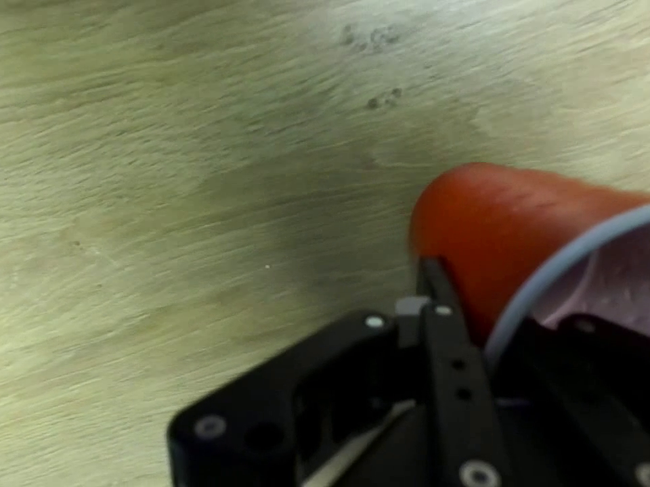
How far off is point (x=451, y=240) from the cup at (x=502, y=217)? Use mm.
26
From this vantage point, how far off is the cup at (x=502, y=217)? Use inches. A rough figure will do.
6
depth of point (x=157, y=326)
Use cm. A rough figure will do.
29
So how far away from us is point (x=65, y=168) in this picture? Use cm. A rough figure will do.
26
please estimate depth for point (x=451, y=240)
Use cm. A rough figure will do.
17
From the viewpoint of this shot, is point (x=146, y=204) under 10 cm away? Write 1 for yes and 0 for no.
0
